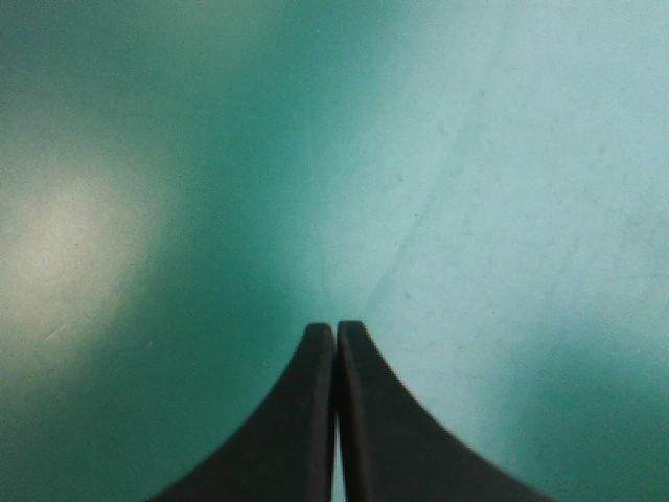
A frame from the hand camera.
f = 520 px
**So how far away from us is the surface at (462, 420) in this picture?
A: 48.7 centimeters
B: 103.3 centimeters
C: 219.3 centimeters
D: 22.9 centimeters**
D

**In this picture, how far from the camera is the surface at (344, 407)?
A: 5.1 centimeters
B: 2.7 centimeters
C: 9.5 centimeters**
C

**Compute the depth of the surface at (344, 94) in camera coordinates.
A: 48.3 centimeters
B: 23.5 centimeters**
B

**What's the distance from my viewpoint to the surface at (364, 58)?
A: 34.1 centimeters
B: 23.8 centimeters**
B

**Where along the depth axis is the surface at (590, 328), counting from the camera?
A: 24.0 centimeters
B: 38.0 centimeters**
A

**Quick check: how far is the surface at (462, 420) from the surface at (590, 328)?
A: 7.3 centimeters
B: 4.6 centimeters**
A

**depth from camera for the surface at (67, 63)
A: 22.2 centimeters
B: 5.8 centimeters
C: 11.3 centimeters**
A

